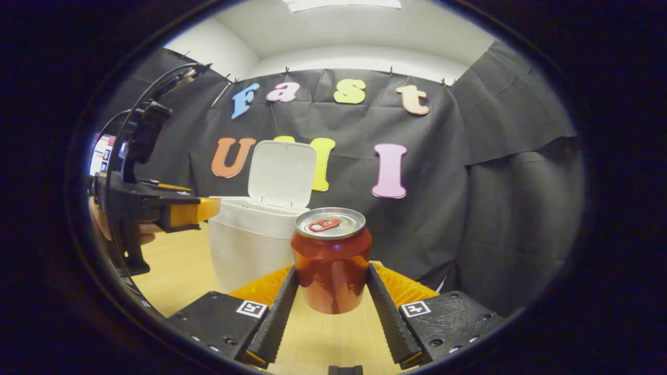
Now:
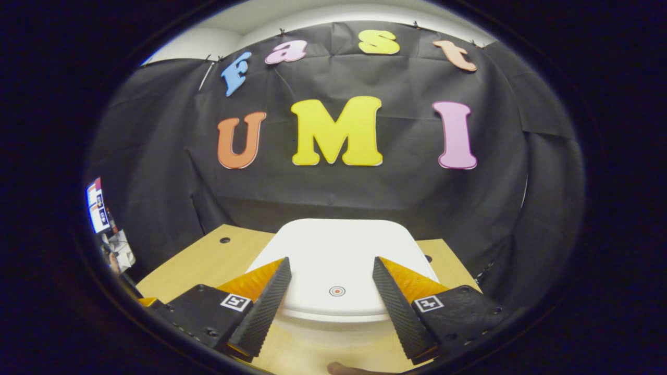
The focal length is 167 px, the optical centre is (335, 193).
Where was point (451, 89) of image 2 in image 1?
[394, 133]
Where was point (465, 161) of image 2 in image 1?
[395, 191]
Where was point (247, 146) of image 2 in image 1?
[235, 162]
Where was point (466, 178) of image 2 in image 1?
[399, 208]
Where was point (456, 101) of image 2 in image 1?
[396, 143]
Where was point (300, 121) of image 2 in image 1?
hidden
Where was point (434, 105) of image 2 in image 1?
[376, 147]
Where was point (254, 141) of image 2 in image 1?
[241, 159]
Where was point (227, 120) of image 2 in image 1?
[227, 138]
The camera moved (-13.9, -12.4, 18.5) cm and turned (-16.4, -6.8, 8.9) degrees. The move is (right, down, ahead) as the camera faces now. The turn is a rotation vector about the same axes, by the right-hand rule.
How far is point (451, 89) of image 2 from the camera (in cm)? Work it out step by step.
In image 1: (394, 133)
Lens distortion: too large to triangulate
Depth: about 41.6 cm
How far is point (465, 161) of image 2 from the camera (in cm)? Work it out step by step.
In image 1: (395, 191)
Lens distortion: too large to triangulate
Depth: about 47.4 cm
